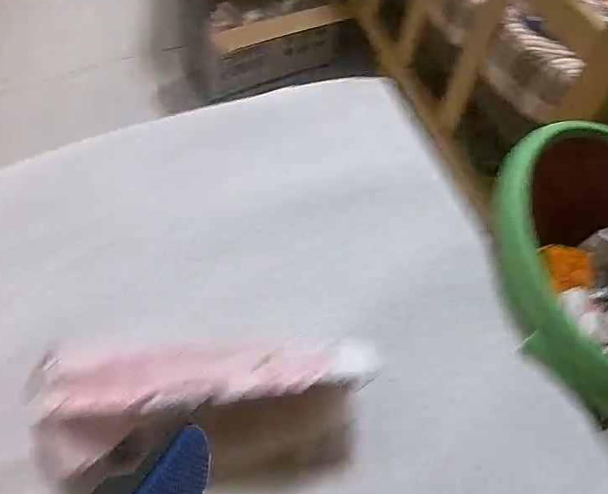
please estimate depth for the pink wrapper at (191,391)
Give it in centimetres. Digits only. 23.0
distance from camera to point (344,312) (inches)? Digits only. 11.9
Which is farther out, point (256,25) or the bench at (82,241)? point (256,25)
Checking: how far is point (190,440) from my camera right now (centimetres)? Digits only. 10.5
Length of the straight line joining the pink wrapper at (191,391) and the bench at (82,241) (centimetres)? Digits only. 14.8
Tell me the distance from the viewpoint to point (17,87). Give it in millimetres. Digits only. 1083
